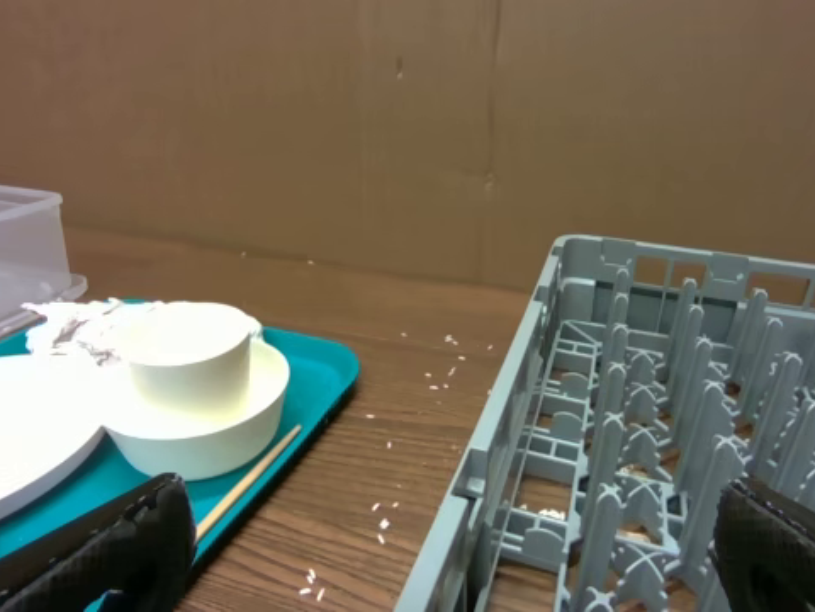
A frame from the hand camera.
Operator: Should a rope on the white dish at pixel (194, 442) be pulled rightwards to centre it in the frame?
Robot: yes
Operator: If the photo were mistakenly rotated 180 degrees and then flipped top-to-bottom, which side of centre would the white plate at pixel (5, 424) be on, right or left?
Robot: right
